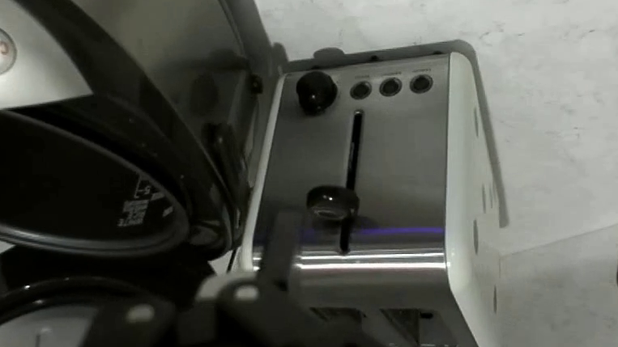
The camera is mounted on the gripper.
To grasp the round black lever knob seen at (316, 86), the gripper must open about 1.1 in.
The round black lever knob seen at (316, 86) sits 16.9 in from the camera.
